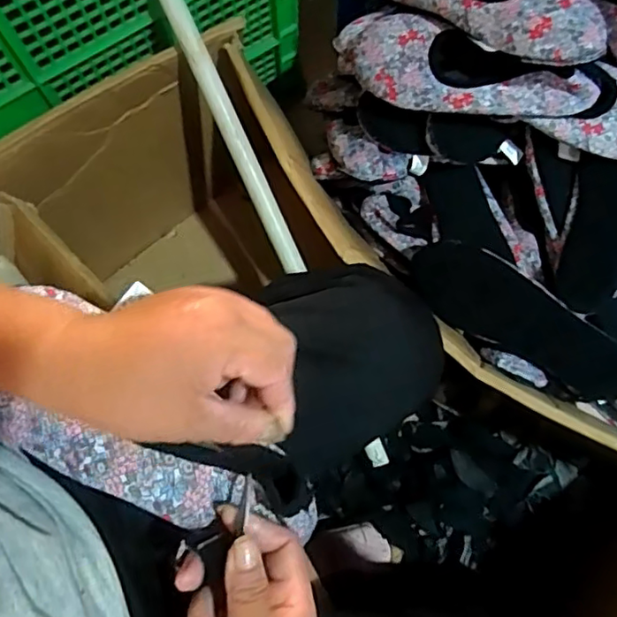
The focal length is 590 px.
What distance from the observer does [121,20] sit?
0.636 m

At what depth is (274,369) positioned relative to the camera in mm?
312

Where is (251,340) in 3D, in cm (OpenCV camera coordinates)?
(-2.9, 1.6, 30.6)

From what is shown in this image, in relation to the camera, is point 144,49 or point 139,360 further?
point 144,49

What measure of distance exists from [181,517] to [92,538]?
0.055 meters

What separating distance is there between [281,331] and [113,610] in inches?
7.68

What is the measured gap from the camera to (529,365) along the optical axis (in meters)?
0.638

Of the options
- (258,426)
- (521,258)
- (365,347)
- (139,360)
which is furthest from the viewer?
(521,258)

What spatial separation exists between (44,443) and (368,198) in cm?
49.2

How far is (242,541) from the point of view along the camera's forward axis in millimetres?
351

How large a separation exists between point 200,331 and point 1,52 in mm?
462

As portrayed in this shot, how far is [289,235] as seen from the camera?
0.670 m

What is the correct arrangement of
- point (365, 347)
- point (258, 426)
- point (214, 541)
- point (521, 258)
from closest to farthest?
point (258, 426) < point (214, 541) < point (365, 347) < point (521, 258)

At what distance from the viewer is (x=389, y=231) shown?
723mm

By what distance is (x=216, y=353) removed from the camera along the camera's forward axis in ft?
0.968

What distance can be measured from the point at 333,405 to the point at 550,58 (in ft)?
1.223

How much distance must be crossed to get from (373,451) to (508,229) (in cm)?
32.2

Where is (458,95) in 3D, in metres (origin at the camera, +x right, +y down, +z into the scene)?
(0.158, -0.225, 0.594)

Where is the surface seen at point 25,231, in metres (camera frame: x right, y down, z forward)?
(-0.296, -0.083, 0.635)

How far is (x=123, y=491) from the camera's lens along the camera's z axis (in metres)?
0.384

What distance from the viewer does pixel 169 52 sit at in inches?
25.10

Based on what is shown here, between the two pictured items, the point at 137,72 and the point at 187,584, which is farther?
the point at 137,72

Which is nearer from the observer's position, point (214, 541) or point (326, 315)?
point (214, 541)
